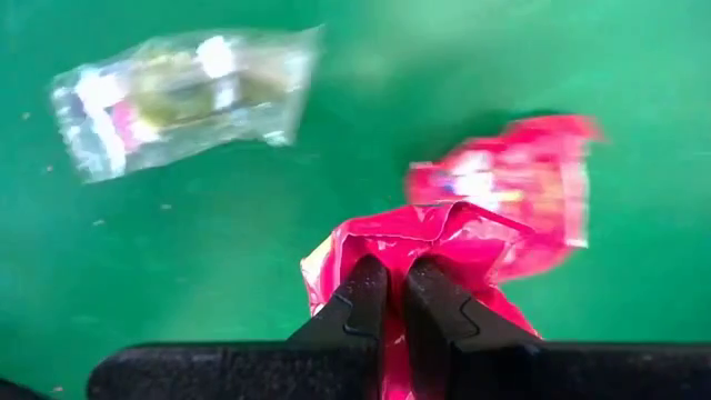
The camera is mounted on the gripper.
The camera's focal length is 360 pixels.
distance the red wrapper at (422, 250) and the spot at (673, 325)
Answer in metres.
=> 0.223 m
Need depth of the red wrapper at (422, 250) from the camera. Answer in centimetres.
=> 9.7 cm
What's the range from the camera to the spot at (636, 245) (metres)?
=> 0.182 m
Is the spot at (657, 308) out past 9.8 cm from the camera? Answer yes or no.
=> yes
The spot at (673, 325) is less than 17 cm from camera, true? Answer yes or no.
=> no
